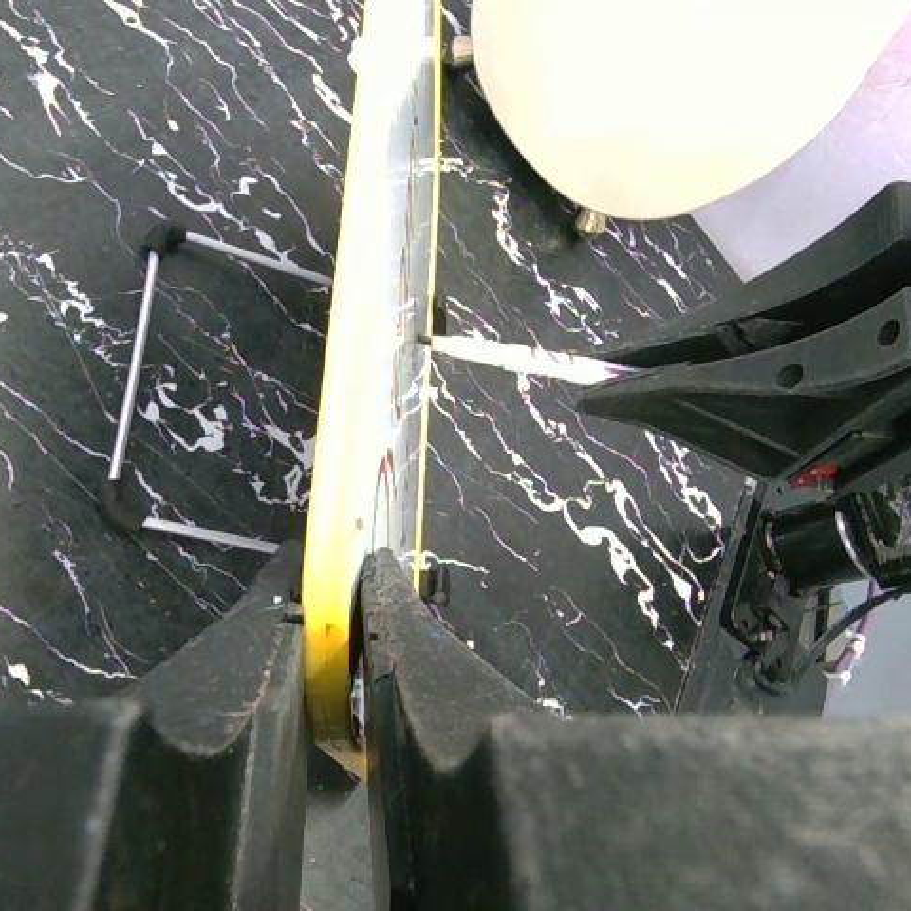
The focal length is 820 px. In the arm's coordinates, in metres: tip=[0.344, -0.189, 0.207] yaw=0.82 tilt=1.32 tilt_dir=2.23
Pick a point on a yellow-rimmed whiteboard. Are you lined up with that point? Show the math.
Yellow-rimmed whiteboard: pixel (374, 371)
Going straight down, the gripper lands at: (41, 683)
Error right in the picture ≈ -0.013 m (as if seen from straight overhead; perspective puts the point's pixel right of the landing spot)
Error up in the picture ≈ 0.019 m
Picture right, in the arm's axes = (cos(yaw), sin(yaw)) = (cos(0.82), sin(0.82)) = (0.682, 0.731)
Picture up, in the arm's axes = (-sin(yaw), cos(yaw)) = (-0.731, 0.682)
Move = error right * picture right + error up * picture up = -0.013 * (0.682, 0.731) + 0.019 * (-0.731, 0.682) = (-0.023, 0.003) m
New position = tip + move = (0.344, -0.189) + (-0.023, 0.003) = (0.321, -0.186) m
Distance to move = sqrt((-0.023)^2 + 0.003^2) = 0.023 m
Lined up (within 0.02 m)? 0.023 >= 0.02, so no
